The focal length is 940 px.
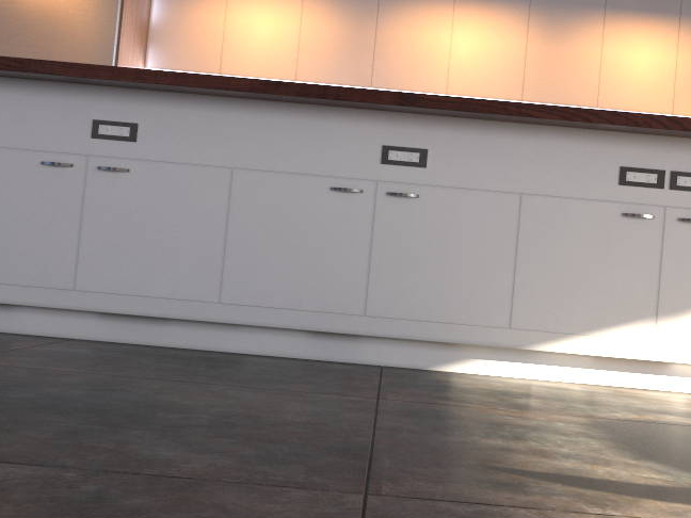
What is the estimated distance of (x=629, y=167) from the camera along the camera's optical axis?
10.9ft

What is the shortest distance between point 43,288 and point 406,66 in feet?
10.8

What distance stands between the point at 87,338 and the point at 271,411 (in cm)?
161

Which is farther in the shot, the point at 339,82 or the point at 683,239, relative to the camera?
the point at 339,82

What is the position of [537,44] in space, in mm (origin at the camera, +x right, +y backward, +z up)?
(1237, -6001, 1382)

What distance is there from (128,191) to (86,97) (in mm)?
368

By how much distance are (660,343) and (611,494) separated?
198cm

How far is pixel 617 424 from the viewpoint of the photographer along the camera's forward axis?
229 cm

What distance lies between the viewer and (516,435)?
1984 millimetres

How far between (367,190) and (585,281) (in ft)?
2.77

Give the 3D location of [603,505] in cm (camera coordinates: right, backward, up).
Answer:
(38, -136, -36)

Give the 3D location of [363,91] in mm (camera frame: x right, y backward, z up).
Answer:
(61, -3255, 580)

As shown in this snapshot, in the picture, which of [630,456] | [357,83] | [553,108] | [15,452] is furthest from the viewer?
[357,83]

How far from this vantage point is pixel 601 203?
3.32 meters

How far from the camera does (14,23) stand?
18.2ft

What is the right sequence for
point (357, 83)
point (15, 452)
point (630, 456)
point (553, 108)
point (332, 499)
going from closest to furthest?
point (332, 499) < point (15, 452) < point (630, 456) < point (553, 108) < point (357, 83)

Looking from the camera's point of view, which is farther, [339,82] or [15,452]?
[339,82]

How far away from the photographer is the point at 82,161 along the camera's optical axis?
3.42m

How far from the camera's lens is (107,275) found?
3.40m

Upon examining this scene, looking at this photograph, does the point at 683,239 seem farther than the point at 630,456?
Yes

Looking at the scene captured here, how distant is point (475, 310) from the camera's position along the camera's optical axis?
3332 millimetres

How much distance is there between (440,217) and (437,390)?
0.81 m

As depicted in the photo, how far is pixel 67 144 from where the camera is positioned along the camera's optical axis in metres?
3.42
